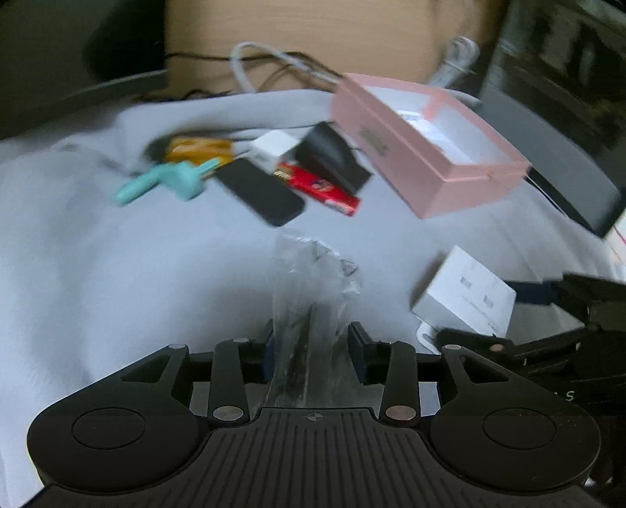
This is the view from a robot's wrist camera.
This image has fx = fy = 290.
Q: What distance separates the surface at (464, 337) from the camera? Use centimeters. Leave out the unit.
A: 16.9
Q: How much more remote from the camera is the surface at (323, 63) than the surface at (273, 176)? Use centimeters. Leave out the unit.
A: 12.8
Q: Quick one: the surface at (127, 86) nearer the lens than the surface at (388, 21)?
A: yes
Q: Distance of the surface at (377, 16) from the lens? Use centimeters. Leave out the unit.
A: 33.9
